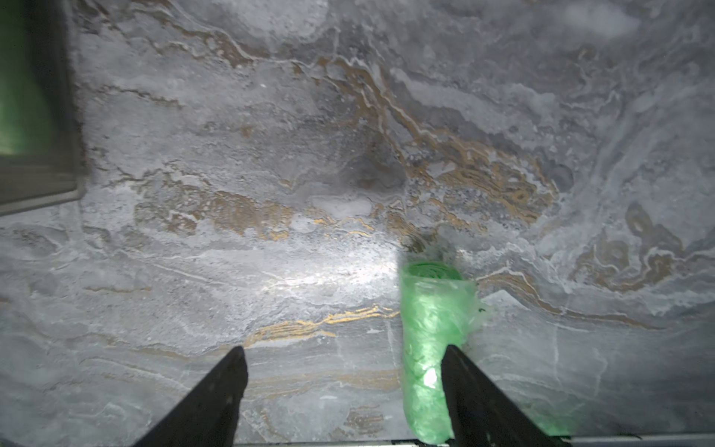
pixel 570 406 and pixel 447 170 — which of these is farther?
pixel 570 406

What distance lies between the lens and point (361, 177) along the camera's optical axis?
0.509 ft

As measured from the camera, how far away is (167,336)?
20.9 centimetres

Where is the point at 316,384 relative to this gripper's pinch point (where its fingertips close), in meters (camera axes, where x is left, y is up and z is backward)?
(0.024, -0.072, -0.103)

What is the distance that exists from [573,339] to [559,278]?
4.2cm

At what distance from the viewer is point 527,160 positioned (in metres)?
0.140

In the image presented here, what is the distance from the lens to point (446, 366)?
9.2cm

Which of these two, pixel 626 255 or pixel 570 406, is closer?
pixel 626 255

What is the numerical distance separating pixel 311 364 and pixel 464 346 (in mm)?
113

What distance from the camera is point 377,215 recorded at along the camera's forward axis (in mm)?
159

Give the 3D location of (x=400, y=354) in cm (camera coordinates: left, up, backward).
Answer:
(-3.9, -9.2, -18.1)

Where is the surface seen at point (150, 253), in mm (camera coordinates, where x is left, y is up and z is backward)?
(150, -25, -192)

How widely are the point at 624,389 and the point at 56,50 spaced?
0.423 meters

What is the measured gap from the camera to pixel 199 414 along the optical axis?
6.5 centimetres

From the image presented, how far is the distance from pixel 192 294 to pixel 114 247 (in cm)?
7.0

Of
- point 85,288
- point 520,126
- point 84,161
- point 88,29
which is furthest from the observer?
point 85,288

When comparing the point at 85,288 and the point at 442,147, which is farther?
the point at 85,288

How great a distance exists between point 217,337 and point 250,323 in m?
0.034

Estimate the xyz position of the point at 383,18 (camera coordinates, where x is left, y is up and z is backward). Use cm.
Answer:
(-2.0, 10.0, -13.4)

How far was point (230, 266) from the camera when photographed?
0.184 metres

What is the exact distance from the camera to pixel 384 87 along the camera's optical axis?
14.2 centimetres

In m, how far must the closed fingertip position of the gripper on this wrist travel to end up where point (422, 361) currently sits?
0.064

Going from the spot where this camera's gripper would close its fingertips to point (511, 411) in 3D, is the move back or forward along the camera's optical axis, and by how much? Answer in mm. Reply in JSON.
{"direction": "back", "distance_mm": 32}

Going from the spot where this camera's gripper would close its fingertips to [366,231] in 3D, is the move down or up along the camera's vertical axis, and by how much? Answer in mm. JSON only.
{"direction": "up", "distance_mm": 43}

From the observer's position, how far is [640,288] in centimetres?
14.8

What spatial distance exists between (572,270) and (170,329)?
0.293 meters

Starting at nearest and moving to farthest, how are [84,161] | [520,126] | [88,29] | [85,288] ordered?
[520,126] → [88,29] → [84,161] → [85,288]
